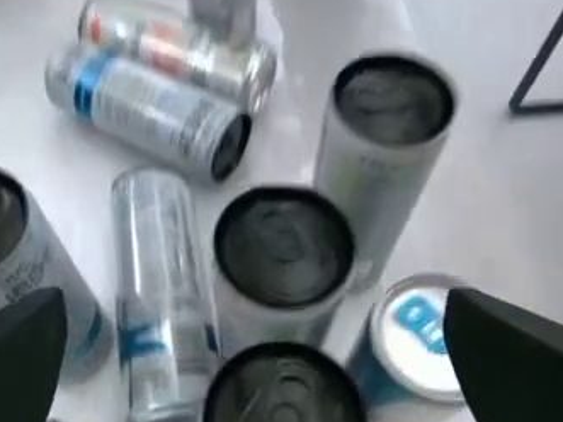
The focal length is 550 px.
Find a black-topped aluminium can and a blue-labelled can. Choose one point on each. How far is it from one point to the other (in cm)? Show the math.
Black-topped aluminium can: pixel (392, 97), depth ≈ 24.8 cm
Blue-labelled can: pixel (400, 370), depth ≈ 20.7 cm
Gap across the image ≈ 11.3 cm
Depth gap = 24.8 − 20.7 = 4.1 cm
Distance = √(gap across the image² + depth gap²) = √(11.3² + 4.1²) = 12.0 cm
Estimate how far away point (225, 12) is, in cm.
43.3
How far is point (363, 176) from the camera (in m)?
0.25
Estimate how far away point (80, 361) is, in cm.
31.9
